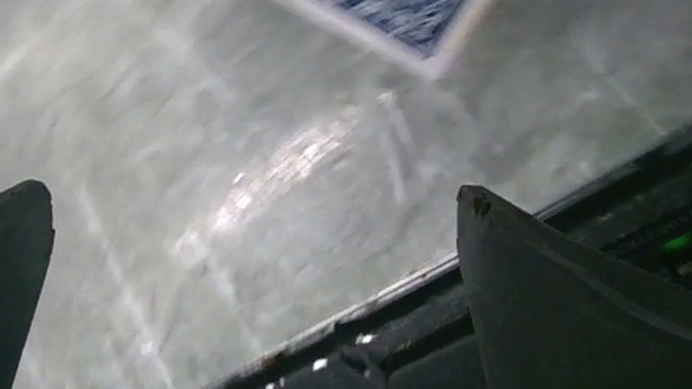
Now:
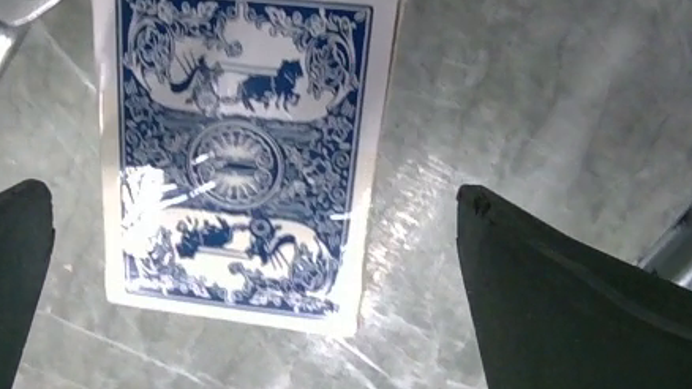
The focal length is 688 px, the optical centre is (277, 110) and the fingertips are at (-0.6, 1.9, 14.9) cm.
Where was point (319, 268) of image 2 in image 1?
out of view
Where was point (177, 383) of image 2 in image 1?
[204, 94]
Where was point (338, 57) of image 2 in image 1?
out of view
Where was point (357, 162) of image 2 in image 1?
out of view
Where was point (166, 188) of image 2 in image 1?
out of view
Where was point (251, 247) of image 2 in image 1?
out of view
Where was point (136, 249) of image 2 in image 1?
out of view
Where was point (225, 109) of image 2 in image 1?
out of view
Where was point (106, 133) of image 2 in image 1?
out of view
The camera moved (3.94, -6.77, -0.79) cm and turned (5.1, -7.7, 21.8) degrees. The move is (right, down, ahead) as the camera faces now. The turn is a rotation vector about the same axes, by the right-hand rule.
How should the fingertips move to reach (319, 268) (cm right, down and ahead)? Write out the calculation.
Same point in image 1: out of view, so can't triangulate
Depth by eye: about 16.6 cm
Right of the camera = (x - centre x) * depth / focal length = (319 - 277) * 16.6 / 688 = 1.0 cm
Down from the camera = (y - centre y) * depth / focal length = (268 - 110) * 16.6 / 688 = 3.8 cm
Offset = (right, down, depth) - fingertips = (1.0, 3.8, 16.6) - (-0.6, 1.9, 14.9) = (1.6, 1.9, 1.7) cm
Between the fingers? no
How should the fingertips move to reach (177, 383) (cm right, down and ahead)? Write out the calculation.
Same point in image 1: (204, 94)
Lens distortion: small
With the camera's turn undone = (204, 94) rotated by (-5.1, 7.7, -21.8) degrees = (305, 165)
Shift in y = 165 - 383 = -218 px
Pixels from centre = 165 - 110 = 55 px
Depth = (focal length * move down - pixels from centre * move ahead) / shift = (688 * (-6.77) - 55 * (-0.79)) / (-218) = (-4657.76 - (-43.45)) / (-218) = -4614.31 / (-218) = 21.2 cm
Right of the camera = (x - centre x) * depth / focal length = (177 - 277) * 21.2 / 688 = -3.1 cm
Down from the camera = (y - centre y) * depth / focal length = (383 - 110) * 21.2 / 688 = 8.4 cm
Offset = (right, down, depth) - fingertips = (-3.1, 8.4, 21.2) - (-0.6, 1.9, 14.9) = (-2.5, 6.5, 6.3) cm
Between the fingers? no
